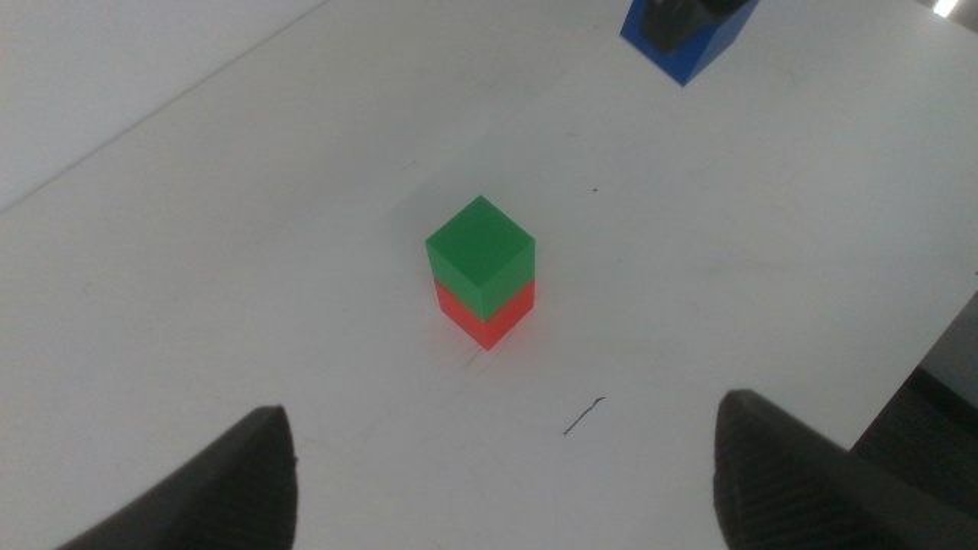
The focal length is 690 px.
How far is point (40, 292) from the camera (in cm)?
56.6
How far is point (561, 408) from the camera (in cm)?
48.5
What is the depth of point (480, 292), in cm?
41.8
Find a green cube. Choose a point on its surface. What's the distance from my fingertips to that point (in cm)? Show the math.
Where the fingertips would meet: pixel (511, 455), depth ≈ 11.9 cm
Green cube: pixel (480, 246), depth ≈ 42.7 cm
Ahead = object depth − fingertip depth = 42.7 − 11.9 = 30.8 cm
Right of the fingertips ≈ -0.9 cm
Down from the fingertips ≈ -4.9 cm
Distance = √(ahead² + right² + down²) = √(30.8² + (-0.9)² + (-4.9)²) = 31.2 cm
